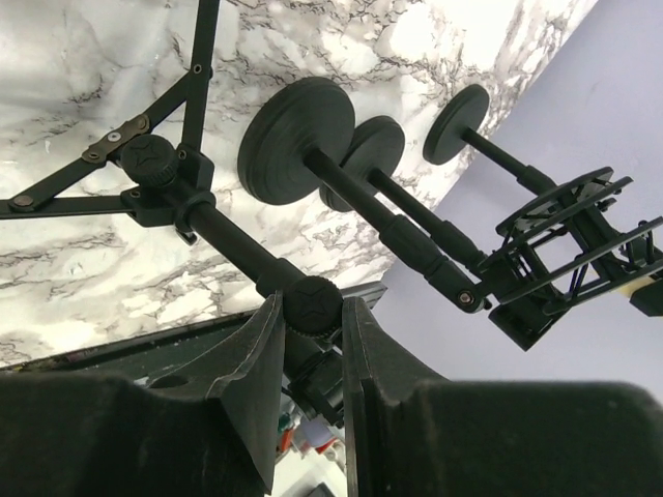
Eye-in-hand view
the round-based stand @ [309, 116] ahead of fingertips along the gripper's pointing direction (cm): 18.4
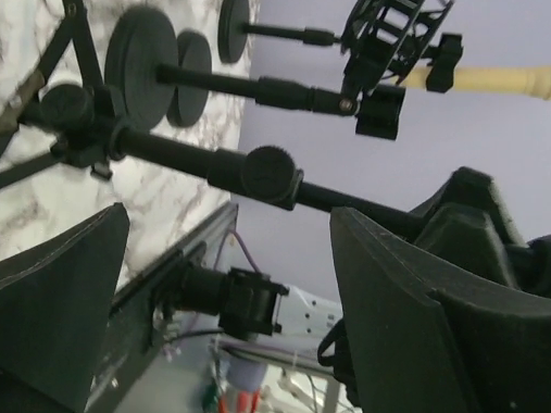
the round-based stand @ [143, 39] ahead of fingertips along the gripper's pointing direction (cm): 21.1
